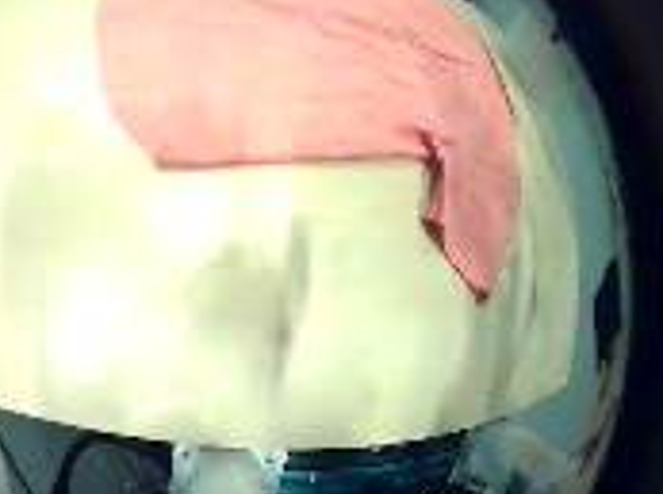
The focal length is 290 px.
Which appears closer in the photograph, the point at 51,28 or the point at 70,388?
the point at 70,388

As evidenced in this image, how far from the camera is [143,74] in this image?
249 millimetres

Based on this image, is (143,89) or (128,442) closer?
(143,89)

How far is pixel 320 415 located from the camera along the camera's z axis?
295mm

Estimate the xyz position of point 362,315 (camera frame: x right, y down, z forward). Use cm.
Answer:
(3.4, 6.7, 32.0)

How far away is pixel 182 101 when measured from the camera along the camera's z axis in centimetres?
25.7

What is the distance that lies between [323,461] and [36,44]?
67.0 cm

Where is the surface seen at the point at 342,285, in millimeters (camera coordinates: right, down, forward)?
(12, 37, 313)

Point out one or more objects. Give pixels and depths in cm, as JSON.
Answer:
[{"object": "garment", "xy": [327, 67], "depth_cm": 33.3}, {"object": "table", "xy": [193, 315], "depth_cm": 24.6}]

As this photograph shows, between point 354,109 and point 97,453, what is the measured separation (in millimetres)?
626

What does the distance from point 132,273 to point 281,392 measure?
0.192 metres

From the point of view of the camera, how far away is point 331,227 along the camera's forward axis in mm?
314

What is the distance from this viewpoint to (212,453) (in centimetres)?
25.3

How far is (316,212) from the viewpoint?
0.308 m

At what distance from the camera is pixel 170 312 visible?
237 mm

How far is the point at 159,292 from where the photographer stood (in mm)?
234

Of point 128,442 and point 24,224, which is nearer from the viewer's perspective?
point 24,224

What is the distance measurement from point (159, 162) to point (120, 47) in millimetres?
167
